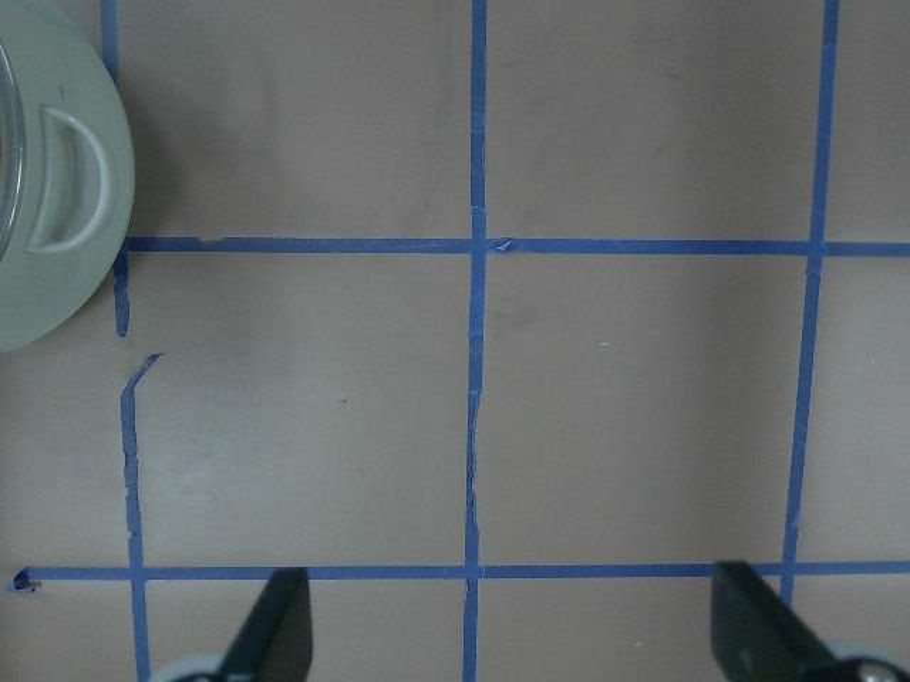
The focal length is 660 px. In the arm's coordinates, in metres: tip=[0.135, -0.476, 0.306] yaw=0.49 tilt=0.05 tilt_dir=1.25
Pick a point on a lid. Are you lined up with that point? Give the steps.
Lid: at (10, 107)
Going straight down, the gripper lands at: (463, 393)
Error right in the image ≈ -0.214 m
Error up in the image ≈ 0.163 m
Image right, in the arm's axes = (cos(yaw), sin(yaw)) = (cos(0.49), sin(0.49)) = (0.882, 0.471)
Image up, in the arm's axes = (-sin(yaw), cos(yaw)) = (-0.471, 0.882)
Move = error right × image right + error up × image up = -0.214 × (0.882, 0.471) + 0.163 × (-0.471, 0.882) = (-0.266, 0.043) m
Goal = tip + move = (0.135, -0.476) + (-0.266, 0.043) = (-0.131, -0.433) m
Length of the move = √((-0.266)² + 0.043²) = 0.269 m
Lined up (within 0.02 m)? 0.269 ≥ 0.02, so no
